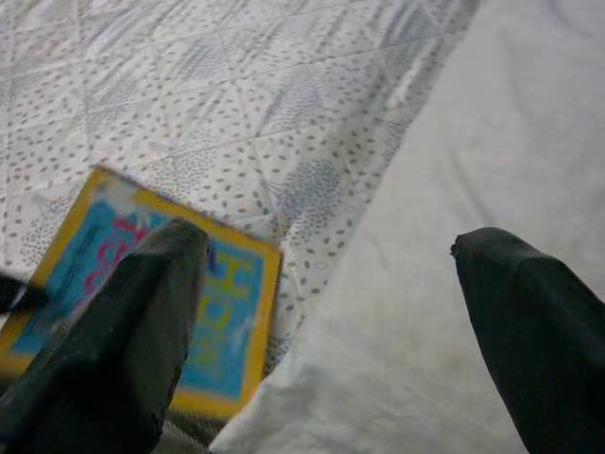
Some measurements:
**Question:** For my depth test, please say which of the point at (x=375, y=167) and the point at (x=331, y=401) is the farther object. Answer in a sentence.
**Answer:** For the point at (x=375, y=167) versus the point at (x=331, y=401), the deeper object is the point at (x=375, y=167).

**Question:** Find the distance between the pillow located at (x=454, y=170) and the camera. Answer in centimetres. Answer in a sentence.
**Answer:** The distance from the camera to the pillow located at (x=454, y=170) comes out to 27.2cm.

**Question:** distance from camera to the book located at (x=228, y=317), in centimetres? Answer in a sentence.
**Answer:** Along the camera's viewing axis, the book located at (x=228, y=317) is 35.3cm out.

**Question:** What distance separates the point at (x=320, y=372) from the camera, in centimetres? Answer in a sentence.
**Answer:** The image puts the point at (x=320, y=372) at a depth of 26.6cm.

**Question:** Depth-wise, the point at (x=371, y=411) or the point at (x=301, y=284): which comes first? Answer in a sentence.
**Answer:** Measured from the camera, the closer of the point at (x=371, y=411) and the point at (x=301, y=284) is the point at (x=371, y=411).

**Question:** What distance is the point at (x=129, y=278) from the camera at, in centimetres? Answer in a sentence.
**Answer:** The distance between the lens and the point at (x=129, y=278) is 6.7cm.

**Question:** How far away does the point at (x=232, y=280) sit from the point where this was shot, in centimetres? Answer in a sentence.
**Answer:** By my estimate, the point at (x=232, y=280) is 36.5cm from the camera.

